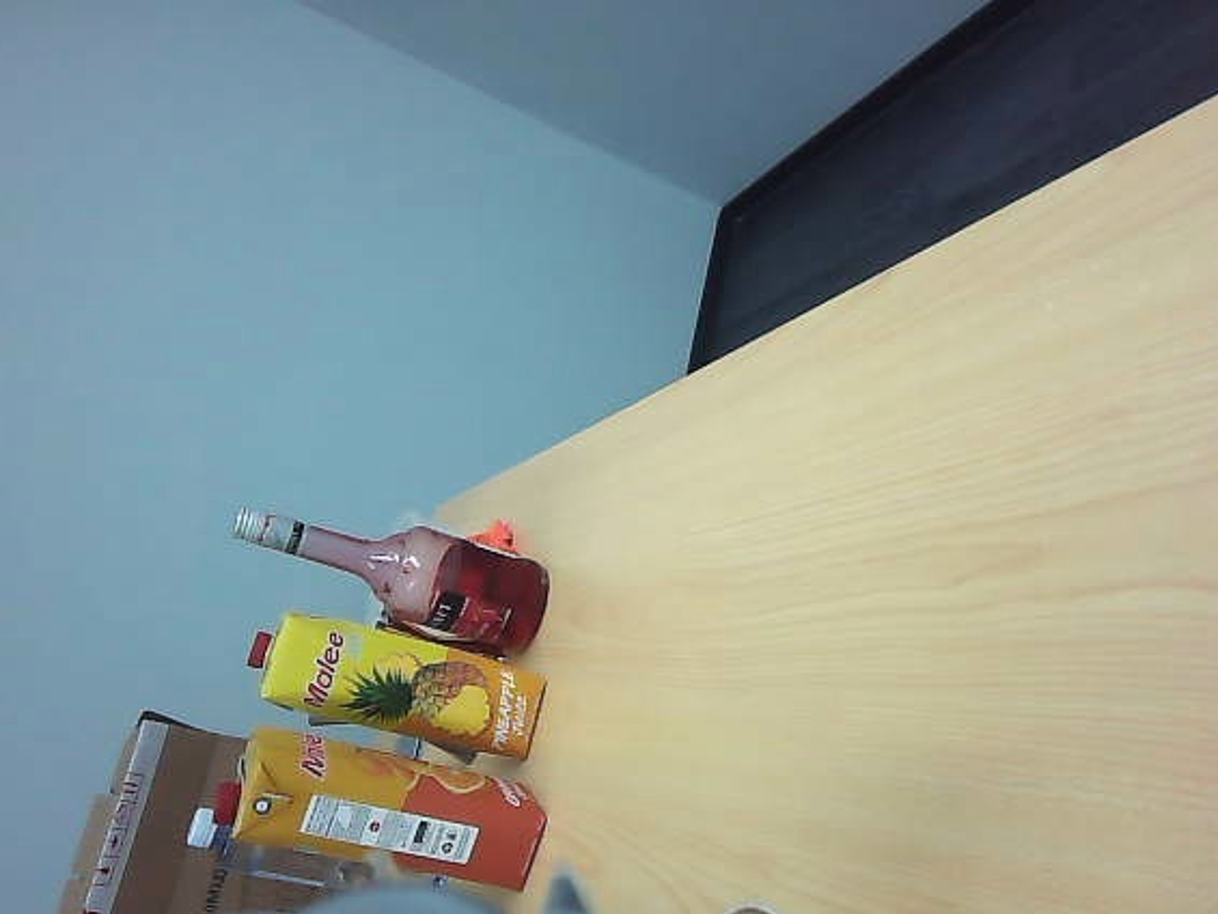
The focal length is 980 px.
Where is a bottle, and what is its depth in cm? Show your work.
Pixel: (423, 578)
Opposite edges: (233, 525), (543, 614)
Apparent size = √((543 - 233)² + (614 - 525)²) = 323 px
Physical size ≈ 28.8 cm
Depth = focal length · physical size / apparent size = 980 · 28.8 / 323 = 87.4 cm
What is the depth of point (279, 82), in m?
1.793
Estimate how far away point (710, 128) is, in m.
2.097
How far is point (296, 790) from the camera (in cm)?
70.4
